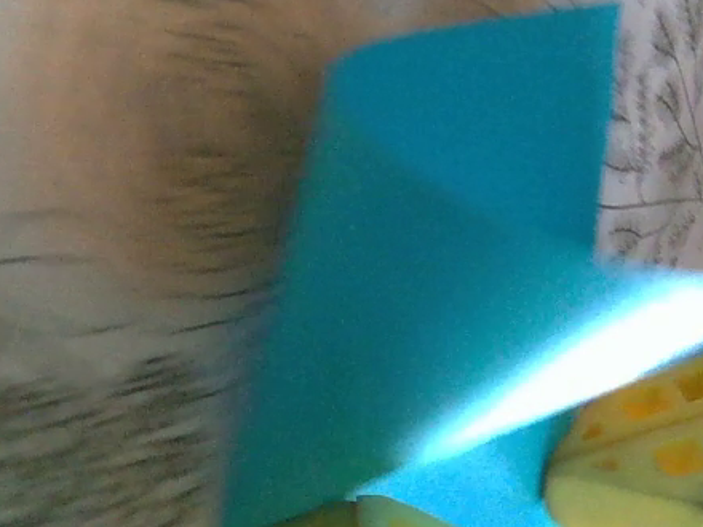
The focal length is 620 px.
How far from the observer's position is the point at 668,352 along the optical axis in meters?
0.156

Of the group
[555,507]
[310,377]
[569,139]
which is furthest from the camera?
[555,507]

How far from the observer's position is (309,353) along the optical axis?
7.8cm

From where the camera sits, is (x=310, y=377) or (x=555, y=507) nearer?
(x=310, y=377)

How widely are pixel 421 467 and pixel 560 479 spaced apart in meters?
0.053

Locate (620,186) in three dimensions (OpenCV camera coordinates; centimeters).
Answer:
(5.8, -1.6, 13.5)

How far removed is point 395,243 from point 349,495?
0.127ft

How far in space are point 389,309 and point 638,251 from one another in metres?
0.093

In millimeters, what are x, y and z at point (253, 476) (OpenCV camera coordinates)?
(-12, 27, 76)

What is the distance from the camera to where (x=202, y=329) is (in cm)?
6.5

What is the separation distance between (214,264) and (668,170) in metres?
0.131

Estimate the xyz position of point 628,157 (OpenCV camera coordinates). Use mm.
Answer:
(59, -23, 135)

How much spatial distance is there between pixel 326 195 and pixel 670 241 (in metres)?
0.129

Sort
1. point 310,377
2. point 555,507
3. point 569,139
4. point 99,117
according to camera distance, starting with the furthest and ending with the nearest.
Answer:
point 555,507 > point 569,139 > point 310,377 > point 99,117

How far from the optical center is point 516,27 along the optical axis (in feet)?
0.306

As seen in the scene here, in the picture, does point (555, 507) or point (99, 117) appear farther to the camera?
point (555, 507)

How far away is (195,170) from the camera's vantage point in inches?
2.38

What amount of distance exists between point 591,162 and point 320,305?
72mm

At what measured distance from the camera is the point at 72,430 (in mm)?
57

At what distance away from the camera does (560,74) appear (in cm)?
10.5

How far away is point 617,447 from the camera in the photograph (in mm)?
137

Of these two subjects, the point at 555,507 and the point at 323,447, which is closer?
the point at 323,447

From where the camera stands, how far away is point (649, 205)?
0.151 meters
